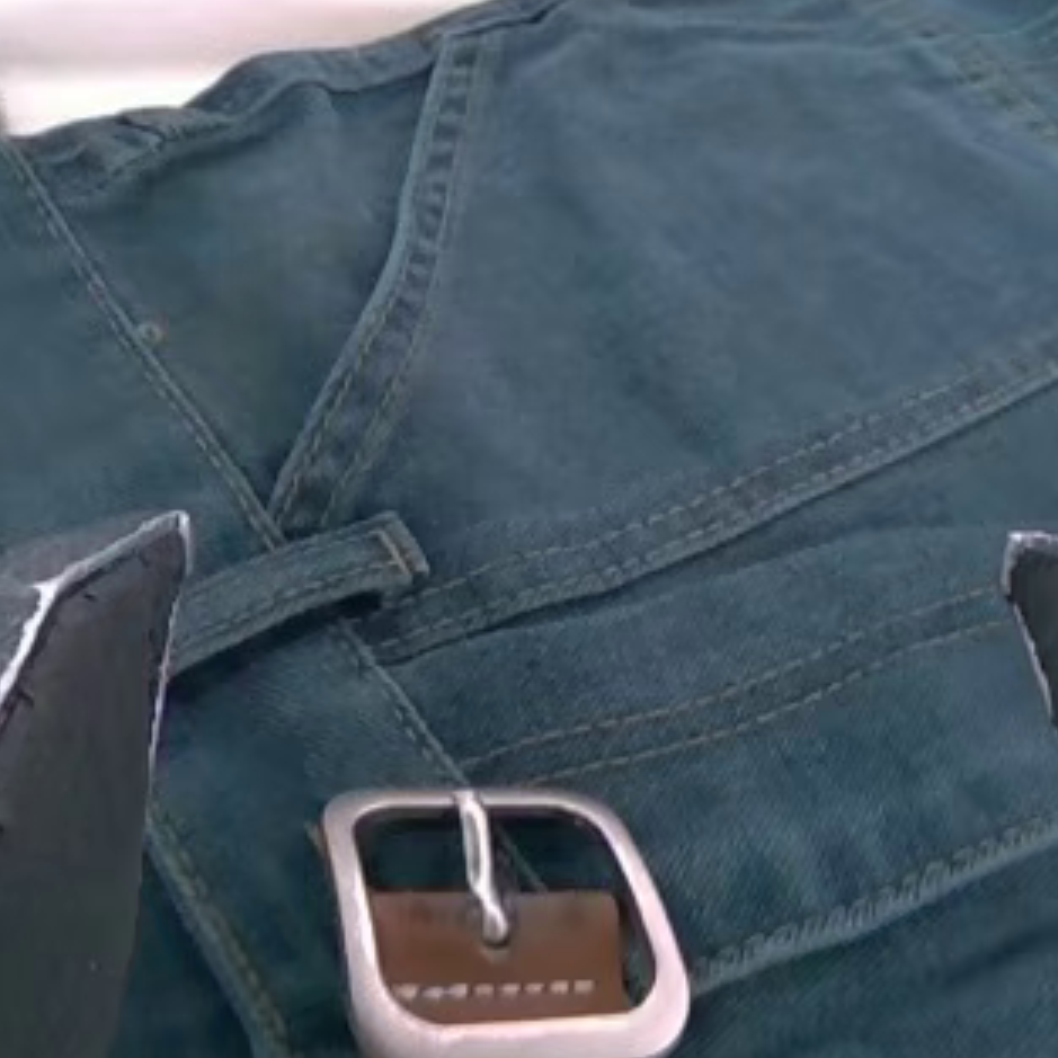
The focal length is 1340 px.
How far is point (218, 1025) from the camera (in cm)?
16.4
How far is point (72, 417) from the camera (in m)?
0.219
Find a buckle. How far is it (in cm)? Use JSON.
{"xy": [576, 1046], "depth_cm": 14.7}
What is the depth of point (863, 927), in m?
0.179
